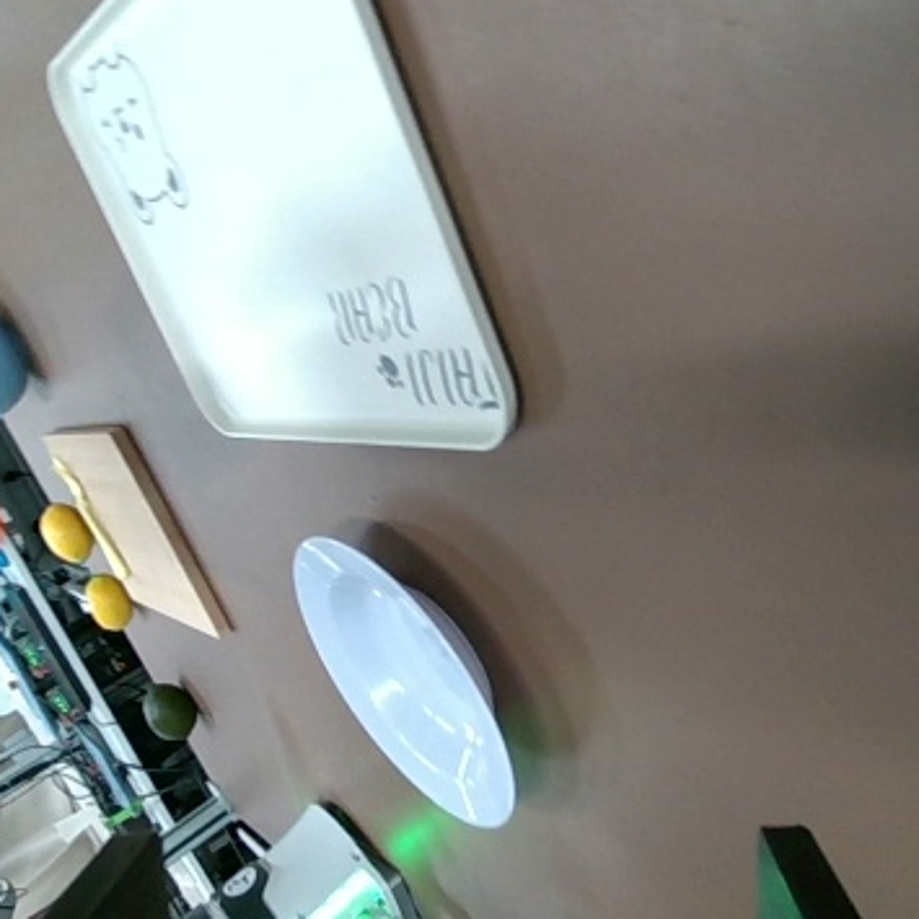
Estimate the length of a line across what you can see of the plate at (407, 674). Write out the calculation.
Physical span ~ 21.0 cm
Edges: (312, 539), (509, 815)
Span in the image = sqrt((509 - 312)**2 + (815 - 539)**2) = 339 px
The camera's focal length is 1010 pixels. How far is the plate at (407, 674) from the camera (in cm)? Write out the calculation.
Distance = focal length * physical span / span in the image = 1010 * 21.0 / 339 = 62.6 cm
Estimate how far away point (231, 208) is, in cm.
56.7
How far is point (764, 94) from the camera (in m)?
0.288
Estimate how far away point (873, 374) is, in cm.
30.7
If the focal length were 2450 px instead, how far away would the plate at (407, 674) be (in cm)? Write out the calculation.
Distance = focal length * physical span / span in the image = 2450 * 21.0 / 339 = 151.8 cm
